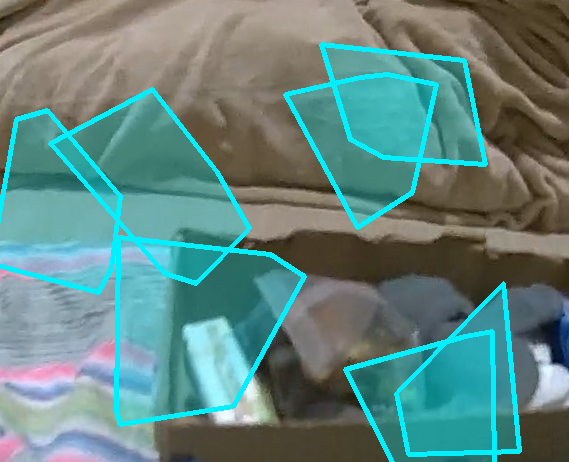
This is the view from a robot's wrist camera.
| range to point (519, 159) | 536 mm |
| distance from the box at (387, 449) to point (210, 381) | 77 mm |
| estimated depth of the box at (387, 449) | 188 mm |
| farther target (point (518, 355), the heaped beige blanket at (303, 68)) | The heaped beige blanket at (303, 68) |
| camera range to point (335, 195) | 517 mm |
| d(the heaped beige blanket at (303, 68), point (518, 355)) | 349 mm |
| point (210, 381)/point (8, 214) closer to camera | Point (210, 381) |
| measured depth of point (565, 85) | 514 mm |
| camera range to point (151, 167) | 488 mm |
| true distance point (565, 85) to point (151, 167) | 447 mm |
